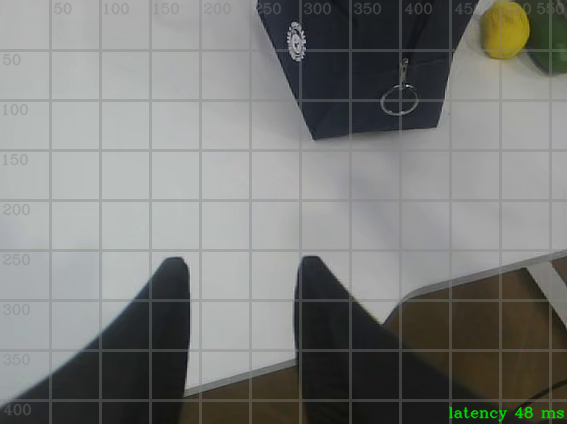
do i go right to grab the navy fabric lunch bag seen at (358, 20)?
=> Yes
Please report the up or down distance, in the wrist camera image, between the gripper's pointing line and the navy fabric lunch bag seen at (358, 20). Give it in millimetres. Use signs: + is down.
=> -39
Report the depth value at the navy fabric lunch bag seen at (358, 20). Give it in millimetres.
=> 346
